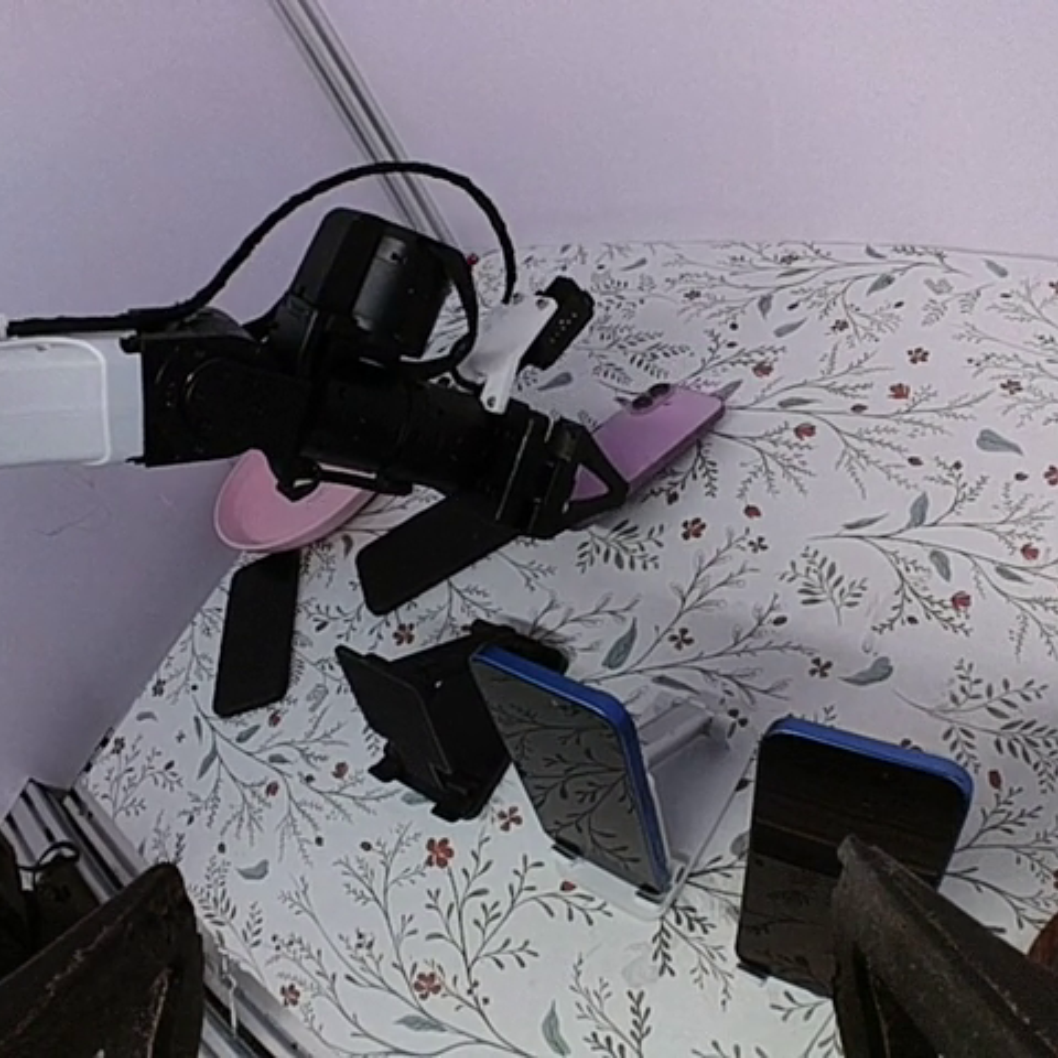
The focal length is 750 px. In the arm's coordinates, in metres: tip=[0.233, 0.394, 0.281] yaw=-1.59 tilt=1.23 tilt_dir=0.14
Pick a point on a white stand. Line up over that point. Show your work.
White stand: at (695, 765)
Spot straight below the gripper: (766, 1016)
Error right in the image ≈ -0.017 m
Error up in the image ≈ 0.135 m
Image right, in the arm's axes = (cos(yaw), sin(yaw)) = (cos(-1.59), sin(-1.59)) = (-0.019, -1.000)
Image up, in the arm's axes = (-sin(yaw), cos(yaw)) = (1.000, -0.019)
Move = error right × image right + error up × image up = -0.017 × (-0.019, -1.000) + 0.135 × (1.000, -0.019) = (0.135, 0.014) m
Goal = tip + move = (0.233, 0.394) + (0.135, 0.014) = (0.368, 0.408) m
Length of the move = √(0.135² + 0.014²) = 0.136 m
Lined up before moving (within 0.02 m)? 0.136 ≥ 0.02, so no
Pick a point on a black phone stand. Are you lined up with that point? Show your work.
Black phone stand: at (422, 704)
Spot straight below the gripper: (766, 1016)
Error right in the image ≈ -0.124 m
Error up in the image ≈ 0.153 m
Image right, in the arm's axes = (cos(yaw), sin(yaw)) = (cos(-1.59), sin(-1.59)) = (-0.019, -1.000)
Image up, in the arm's axes = (-sin(yaw), cos(yaw)) = (1.000, -0.019)
Move = error right × image right + error up × image up = -0.124 × (-0.019, -1.000) + 0.153 × (1.000, -0.019) = (0.155, 0.121) m
Goal = tip + move = (0.233, 0.394) + (0.155, 0.121) = (0.388, 0.515) m
Length of the move = √(0.155² + 0.121²) = 0.197 m
Lined up (within 0.02 m)? 0.197 ≥ 0.02, so no
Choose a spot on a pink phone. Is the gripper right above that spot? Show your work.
Pink phone: at (642, 439)
Spot straight below the gripper: (766, 1016)
Error right in the image ≈ -0.006 m
Error up in the image ≈ 0.355 m
Image right, in the arm's axes = (cos(yaw), sin(yaw)) = (cos(-1.59), sin(-1.59)) = (-0.019, -1.000)
Image up, in the arm's axes = (-sin(yaw), cos(yaw)) = (1.000, -0.019)
Move = error right × image right + error up × image up = -0.006 × (-0.019, -1.000) + 0.355 × (1.000, -0.019) = (0.355, -0.001) m
Goal = tip + move = (0.233, 0.394) + (0.355, -0.001) = (0.588, 0.393) m
Length of the move = √(0.355² + (-0.001)²) = 0.355 m
Lined up (within 0.02 m)? 0.355 ≥ 0.02, so no
